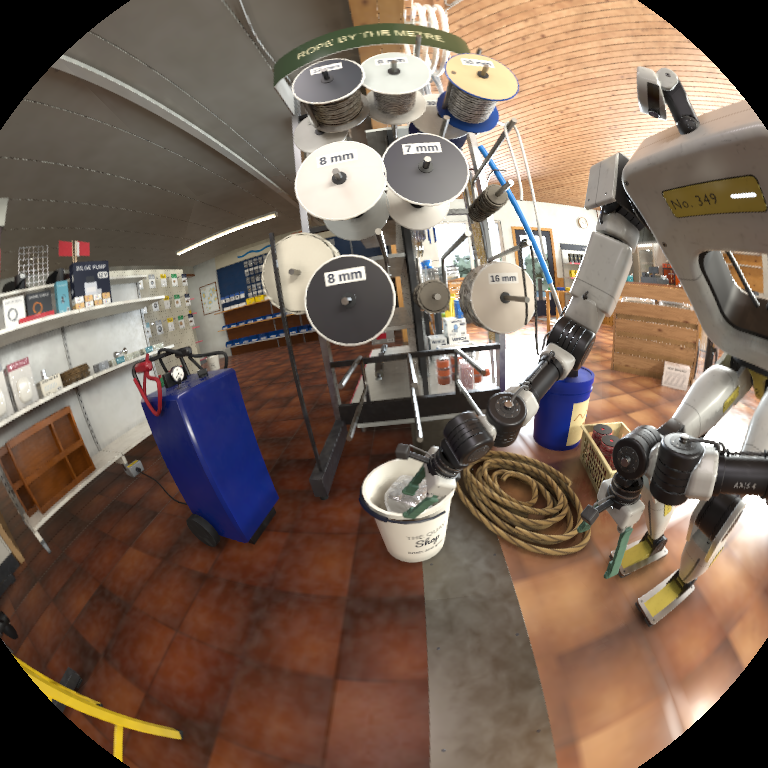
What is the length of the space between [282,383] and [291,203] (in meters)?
2.963

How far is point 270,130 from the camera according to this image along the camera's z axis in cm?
163.5

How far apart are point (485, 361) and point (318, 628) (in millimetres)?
2747

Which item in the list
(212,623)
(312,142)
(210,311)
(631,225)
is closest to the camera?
(631,225)

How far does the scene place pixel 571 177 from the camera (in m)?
3.514

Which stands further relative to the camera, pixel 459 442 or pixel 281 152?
pixel 281 152

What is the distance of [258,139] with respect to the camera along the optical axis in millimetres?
1722

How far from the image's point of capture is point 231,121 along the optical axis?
1306 millimetres

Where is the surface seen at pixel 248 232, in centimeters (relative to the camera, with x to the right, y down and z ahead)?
(-275.0, -307.4, 458.3)

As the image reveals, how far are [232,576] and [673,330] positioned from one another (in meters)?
3.273

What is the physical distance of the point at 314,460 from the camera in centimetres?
145.6

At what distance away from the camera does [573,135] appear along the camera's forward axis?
2.276m

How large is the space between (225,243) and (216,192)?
8.830 ft

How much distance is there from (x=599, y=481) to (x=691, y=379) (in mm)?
1897

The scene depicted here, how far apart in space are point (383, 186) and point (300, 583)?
130.5 cm

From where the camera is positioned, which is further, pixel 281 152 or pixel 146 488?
pixel 281 152

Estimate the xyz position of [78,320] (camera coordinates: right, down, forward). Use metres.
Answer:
(-2.287, -0.475, 1.116)

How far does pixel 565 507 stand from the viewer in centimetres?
79.0

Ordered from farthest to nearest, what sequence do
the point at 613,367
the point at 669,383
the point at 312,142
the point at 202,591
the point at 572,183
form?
the point at 572,183, the point at 613,367, the point at 669,383, the point at 312,142, the point at 202,591

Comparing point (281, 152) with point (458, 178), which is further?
point (281, 152)

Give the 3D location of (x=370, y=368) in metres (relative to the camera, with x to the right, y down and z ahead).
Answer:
(-0.128, -0.146, 2.616)

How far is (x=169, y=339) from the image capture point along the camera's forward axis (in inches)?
114.63

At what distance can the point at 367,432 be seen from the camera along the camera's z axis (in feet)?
5.570
